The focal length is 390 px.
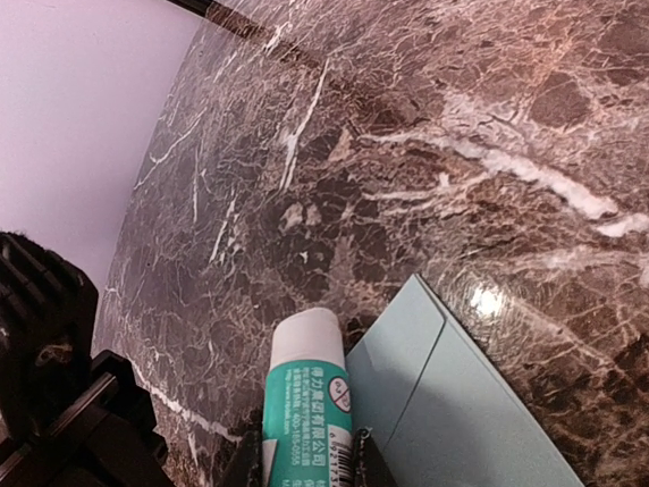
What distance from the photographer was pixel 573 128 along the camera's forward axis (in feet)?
0.254

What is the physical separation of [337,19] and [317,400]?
0.184 metres

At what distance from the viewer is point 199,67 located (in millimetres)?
431

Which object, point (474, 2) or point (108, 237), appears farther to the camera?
point (108, 237)

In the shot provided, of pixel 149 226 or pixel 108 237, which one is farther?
pixel 108 237

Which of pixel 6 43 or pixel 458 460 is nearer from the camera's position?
pixel 458 460

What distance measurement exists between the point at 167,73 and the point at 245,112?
1.577 feet

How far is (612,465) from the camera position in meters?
0.051

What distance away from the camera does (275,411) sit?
0.087m

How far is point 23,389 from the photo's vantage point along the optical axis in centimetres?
6.5

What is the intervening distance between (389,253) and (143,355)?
0.253m

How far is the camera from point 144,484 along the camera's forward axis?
10.2 centimetres

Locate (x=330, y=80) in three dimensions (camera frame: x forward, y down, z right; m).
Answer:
(0.171, -0.076, 0.003)

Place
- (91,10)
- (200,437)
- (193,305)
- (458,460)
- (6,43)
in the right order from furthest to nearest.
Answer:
(91,10) → (6,43) → (193,305) → (200,437) → (458,460)

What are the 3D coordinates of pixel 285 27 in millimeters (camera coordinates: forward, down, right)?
(241, -149, -26)

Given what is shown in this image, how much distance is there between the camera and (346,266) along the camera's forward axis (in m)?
0.127

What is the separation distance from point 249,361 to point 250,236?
62 millimetres

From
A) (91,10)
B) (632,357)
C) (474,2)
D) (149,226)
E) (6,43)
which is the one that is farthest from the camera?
(91,10)

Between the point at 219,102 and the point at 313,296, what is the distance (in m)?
0.229

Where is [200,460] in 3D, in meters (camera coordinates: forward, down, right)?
(0.168, 0.109, -0.062)

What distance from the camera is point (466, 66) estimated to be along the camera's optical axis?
108mm

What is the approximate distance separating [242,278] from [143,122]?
54.3 centimetres

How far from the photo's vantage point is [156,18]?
1.908ft
